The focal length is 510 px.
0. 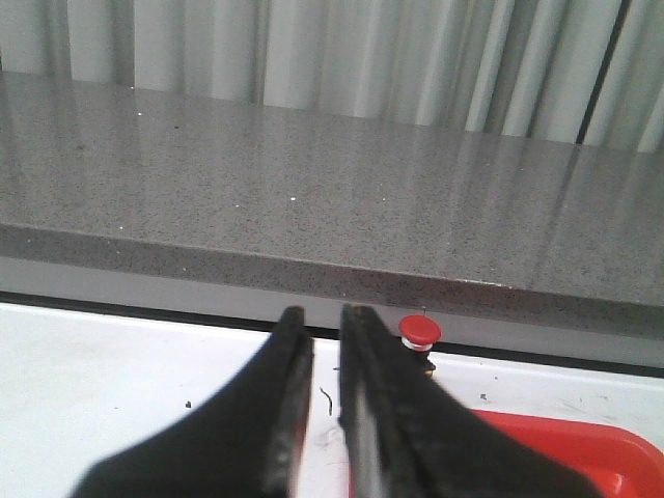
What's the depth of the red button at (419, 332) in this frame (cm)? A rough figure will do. 46 cm from the camera.
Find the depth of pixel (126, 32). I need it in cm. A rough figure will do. I'd say 109 cm.
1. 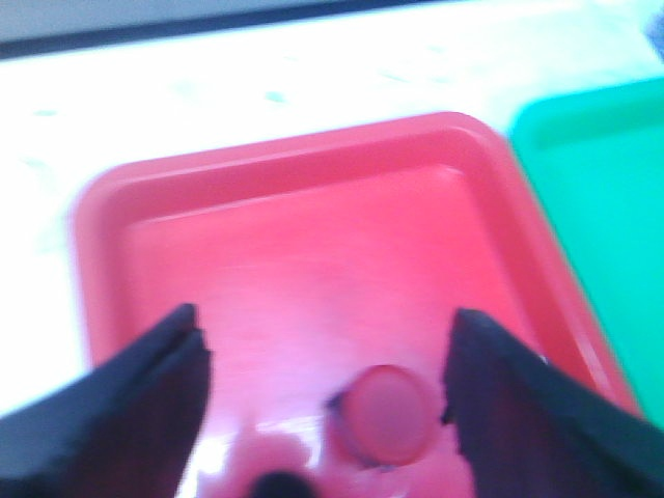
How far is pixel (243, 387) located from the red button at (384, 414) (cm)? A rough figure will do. About 10 cm.
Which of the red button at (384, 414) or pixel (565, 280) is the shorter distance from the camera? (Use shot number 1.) The red button at (384, 414) is closest.
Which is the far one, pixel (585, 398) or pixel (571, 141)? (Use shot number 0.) Probably pixel (571, 141).
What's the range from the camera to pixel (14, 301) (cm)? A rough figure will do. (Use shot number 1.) 28 cm or so.
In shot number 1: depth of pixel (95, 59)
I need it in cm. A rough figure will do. I'd estimate 35 cm.
